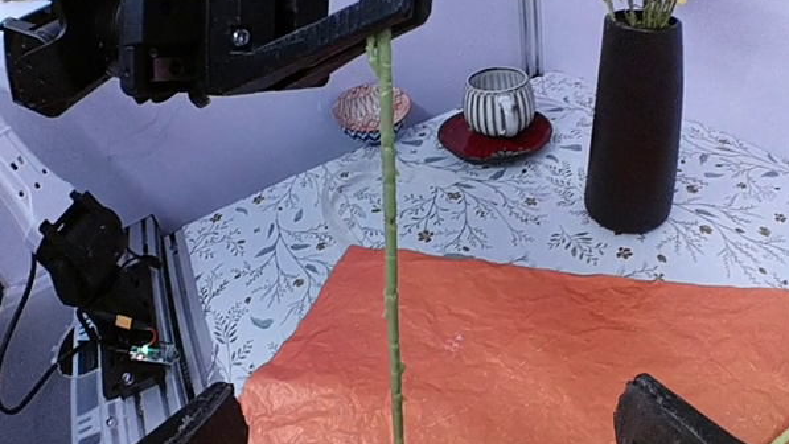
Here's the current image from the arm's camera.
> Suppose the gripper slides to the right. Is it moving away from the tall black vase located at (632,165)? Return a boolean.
False
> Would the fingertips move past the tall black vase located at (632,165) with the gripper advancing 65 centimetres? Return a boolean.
True
